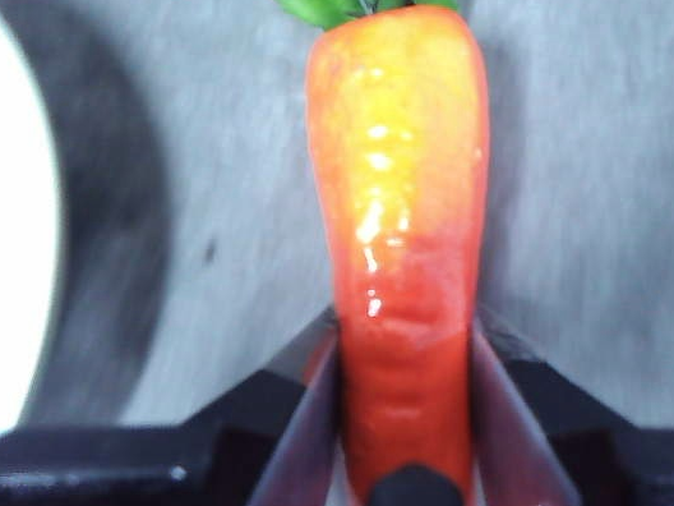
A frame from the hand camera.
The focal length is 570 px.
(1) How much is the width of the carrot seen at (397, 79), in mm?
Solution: 29 mm.
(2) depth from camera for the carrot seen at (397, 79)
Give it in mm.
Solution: 111 mm.
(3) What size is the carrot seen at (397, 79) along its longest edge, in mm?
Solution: 88 mm.
